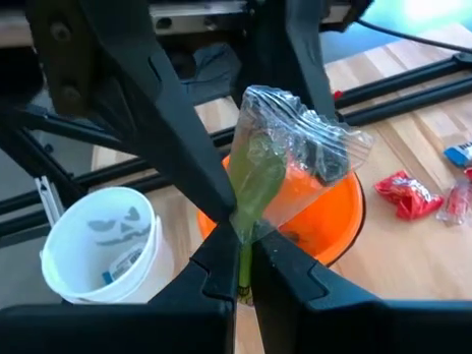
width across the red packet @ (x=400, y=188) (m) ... 0.068
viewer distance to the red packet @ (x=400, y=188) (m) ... 0.426
